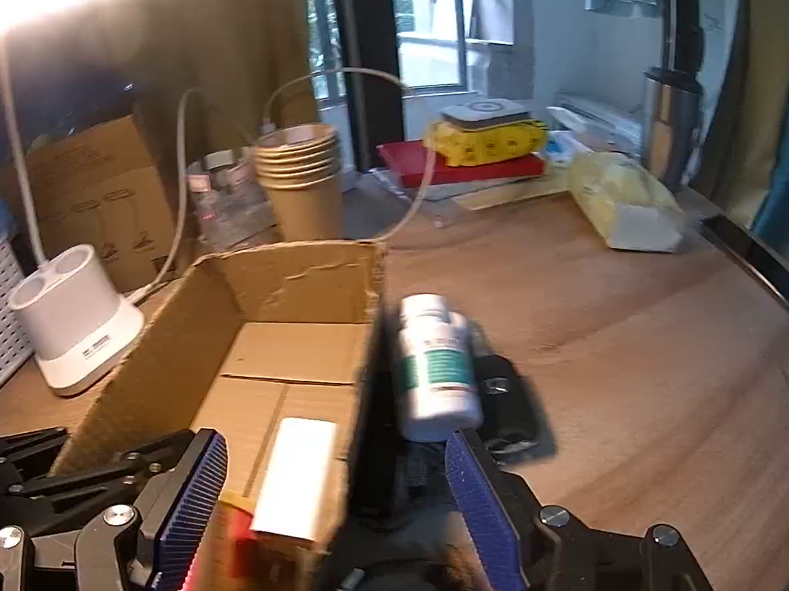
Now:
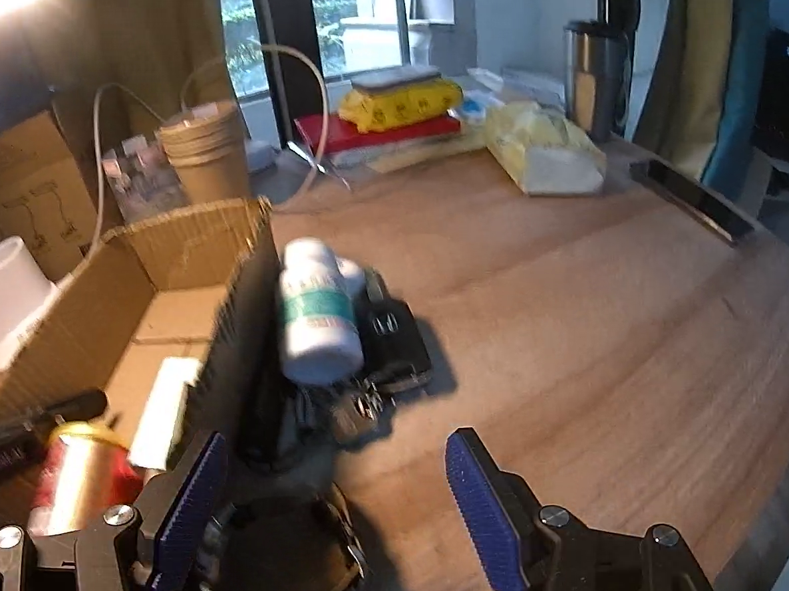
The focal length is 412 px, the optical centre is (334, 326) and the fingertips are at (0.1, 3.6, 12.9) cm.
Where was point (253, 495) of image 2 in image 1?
[370, 555]
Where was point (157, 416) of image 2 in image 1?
[284, 480]
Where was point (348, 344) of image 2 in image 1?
[472, 409]
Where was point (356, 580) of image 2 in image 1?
out of view
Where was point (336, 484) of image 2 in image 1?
[452, 545]
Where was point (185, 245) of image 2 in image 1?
[283, 278]
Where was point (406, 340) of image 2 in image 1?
[515, 403]
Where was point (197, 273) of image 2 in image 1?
[295, 308]
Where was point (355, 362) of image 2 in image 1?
[473, 426]
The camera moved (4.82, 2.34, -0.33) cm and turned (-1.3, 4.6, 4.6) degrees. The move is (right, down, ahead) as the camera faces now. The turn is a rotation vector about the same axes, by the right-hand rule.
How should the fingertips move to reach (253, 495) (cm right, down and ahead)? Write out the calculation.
Same point in image 1: (370, 555)
Lens distortion: too large to triangulate
Depth ≈ 18.7 cm
Right of the camera ≈ -4.0 cm
Down from the camera ≈ 8.3 cm
Offset = (right, down, depth) - fingertips = (-4.0, 8.3, 18.7) - (0.1, 3.6, 12.9) = (-4.1, 4.7, 5.8) cm
Between the fingers? no
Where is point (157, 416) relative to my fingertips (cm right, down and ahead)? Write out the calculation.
Same point in image 1: (284, 480)
Lens distortion: too large to triangulate
Depth ≈ 16.6 cm
Right of the camera ≈ -7.8 cm
Down from the camera ≈ 4.0 cm
Offset = (right, down, depth) - fingertips = (-7.8, 4.0, 16.6) - (0.1, 3.6, 12.9) = (-7.9, 0.4, 3.7) cm
Between the fingers? no
